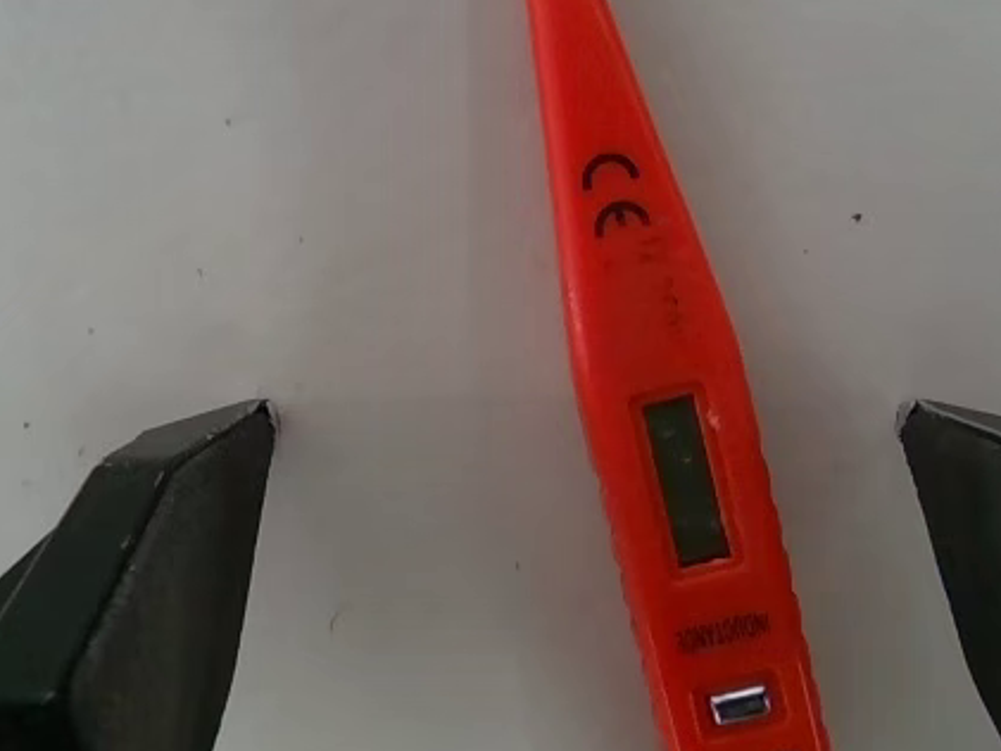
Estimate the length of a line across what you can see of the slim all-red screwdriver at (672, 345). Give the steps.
True size ≈ 1.5 cm
Opposite edges: (574, 369), (734, 331)
Size in the image = √((734 − 574)² + (369 − 331)²) = 164 px
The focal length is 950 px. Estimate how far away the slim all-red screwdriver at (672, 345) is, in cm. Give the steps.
Distance from the camera = focal length × true size / size in the image = 950 × 1.5 / 164 = 8.7 cm
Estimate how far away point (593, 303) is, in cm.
8.8
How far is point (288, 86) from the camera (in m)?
0.10
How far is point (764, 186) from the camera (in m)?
0.10
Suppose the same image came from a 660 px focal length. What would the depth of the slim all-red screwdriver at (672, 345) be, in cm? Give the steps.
Distance from the camera = focal length × true size / size in the image = 660 × 1.5 / 164 = 6.0 cm
